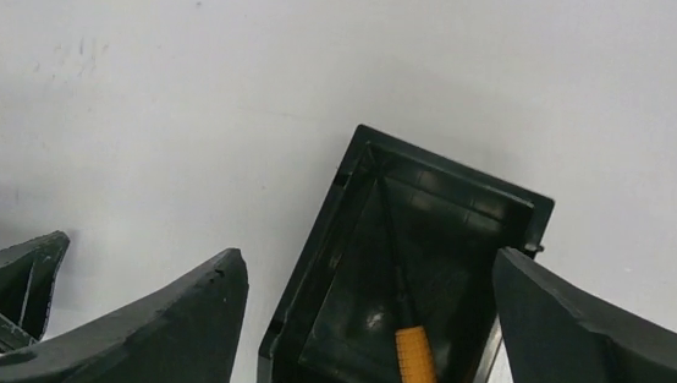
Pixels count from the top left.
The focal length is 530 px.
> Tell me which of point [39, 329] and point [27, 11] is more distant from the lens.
Point [27, 11].
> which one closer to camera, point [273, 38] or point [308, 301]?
Point [308, 301].
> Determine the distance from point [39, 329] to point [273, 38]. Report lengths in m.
0.255m.
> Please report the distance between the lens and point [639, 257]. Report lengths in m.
0.341m.
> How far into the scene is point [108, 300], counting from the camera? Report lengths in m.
0.388m.
